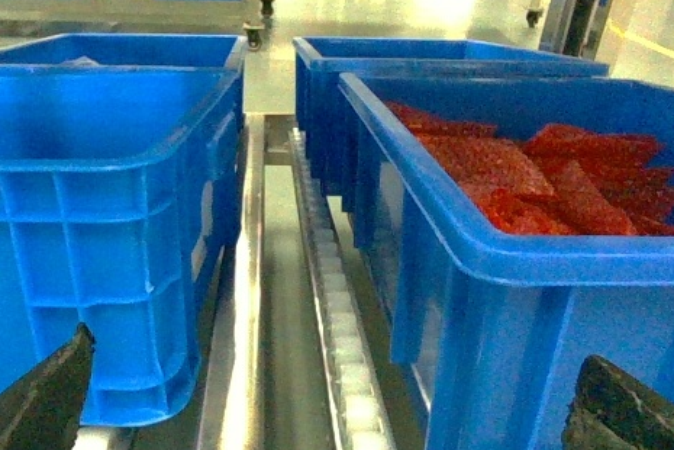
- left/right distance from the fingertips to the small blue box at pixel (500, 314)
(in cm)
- right 9.0 cm
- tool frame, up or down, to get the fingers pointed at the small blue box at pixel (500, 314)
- down
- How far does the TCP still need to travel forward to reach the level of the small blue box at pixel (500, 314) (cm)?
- 12.0 cm
